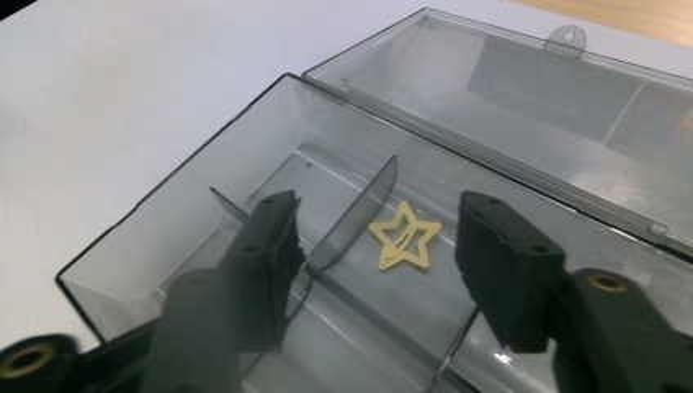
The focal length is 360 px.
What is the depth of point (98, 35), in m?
0.297
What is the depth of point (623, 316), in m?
0.057
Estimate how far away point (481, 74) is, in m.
0.202
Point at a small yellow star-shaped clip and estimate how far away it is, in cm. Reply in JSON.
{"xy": [396, 254], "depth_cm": 15.0}
